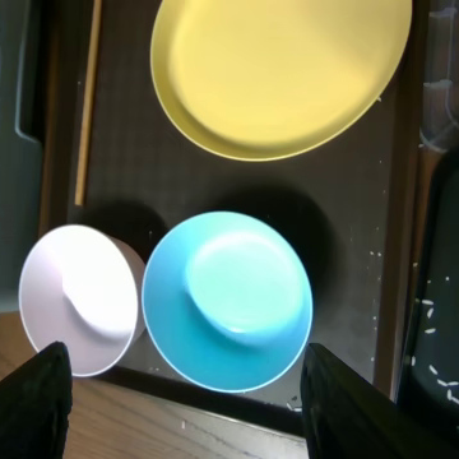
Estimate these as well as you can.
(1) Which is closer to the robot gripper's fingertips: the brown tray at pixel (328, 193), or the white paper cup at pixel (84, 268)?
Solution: brown tray
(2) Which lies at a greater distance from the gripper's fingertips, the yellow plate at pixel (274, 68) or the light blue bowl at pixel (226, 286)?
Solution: yellow plate
